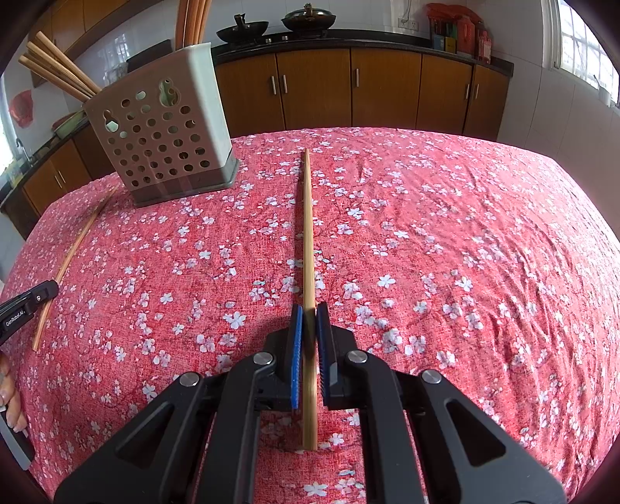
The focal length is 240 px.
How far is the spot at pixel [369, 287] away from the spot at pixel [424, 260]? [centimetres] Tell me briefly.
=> Estimated: 4.5 cm.
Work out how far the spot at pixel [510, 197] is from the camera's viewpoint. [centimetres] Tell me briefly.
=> 19.2 cm or so.
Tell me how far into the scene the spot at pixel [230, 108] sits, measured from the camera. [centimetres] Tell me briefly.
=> It's about 108.2 cm away.
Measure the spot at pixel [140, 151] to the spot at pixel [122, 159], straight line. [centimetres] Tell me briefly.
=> Around 2.8 cm.
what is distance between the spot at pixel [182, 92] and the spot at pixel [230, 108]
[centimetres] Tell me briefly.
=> Best guess: 119.1 cm.
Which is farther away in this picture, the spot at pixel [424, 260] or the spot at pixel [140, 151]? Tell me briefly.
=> My answer is the spot at pixel [140, 151].
